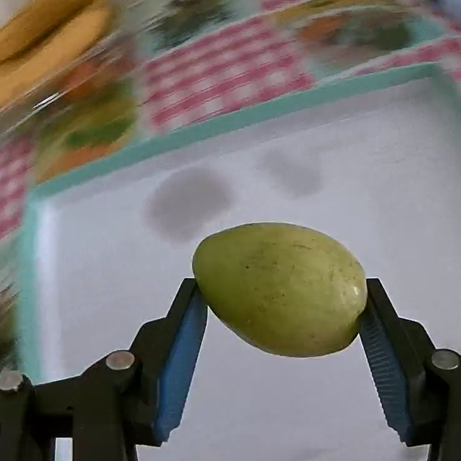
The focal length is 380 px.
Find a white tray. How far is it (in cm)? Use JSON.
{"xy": [281, 451], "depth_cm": 15.9}
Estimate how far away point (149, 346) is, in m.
0.073
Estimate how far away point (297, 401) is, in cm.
17.1
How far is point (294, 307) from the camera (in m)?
0.085
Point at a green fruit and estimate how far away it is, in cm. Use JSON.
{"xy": [284, 286], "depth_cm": 8.5}
